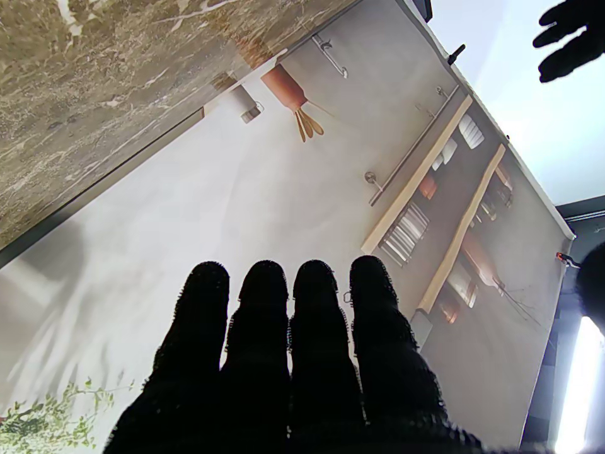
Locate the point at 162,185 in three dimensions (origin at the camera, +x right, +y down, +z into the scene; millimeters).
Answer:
(-245, -73, 627)

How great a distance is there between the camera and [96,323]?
55.0 centimetres

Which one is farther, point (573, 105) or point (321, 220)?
point (573, 105)

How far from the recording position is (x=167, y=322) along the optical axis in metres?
0.595

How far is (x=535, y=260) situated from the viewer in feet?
3.666

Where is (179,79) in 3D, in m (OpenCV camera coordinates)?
(-0.137, -0.167, 0.398)

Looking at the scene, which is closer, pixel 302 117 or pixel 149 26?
pixel 149 26

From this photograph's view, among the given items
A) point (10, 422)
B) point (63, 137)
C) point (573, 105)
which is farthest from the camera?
point (573, 105)

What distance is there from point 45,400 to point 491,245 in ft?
3.533

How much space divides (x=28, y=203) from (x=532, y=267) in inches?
51.00

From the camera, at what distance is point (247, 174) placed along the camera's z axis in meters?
0.704

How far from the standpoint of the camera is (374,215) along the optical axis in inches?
32.35

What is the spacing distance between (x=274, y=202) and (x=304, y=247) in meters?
0.114

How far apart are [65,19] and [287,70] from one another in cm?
64.7

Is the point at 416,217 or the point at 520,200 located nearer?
the point at 416,217

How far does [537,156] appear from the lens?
2.161 meters

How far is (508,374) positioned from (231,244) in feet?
2.828

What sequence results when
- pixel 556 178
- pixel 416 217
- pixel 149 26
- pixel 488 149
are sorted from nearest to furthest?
pixel 149 26
pixel 416 217
pixel 488 149
pixel 556 178

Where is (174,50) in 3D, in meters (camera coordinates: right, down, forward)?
(-0.118, -0.164, 0.327)

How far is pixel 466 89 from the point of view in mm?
1102

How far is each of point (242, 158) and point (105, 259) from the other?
0.984 ft

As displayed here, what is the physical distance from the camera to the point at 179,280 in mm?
615

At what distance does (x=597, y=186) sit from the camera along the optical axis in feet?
7.156
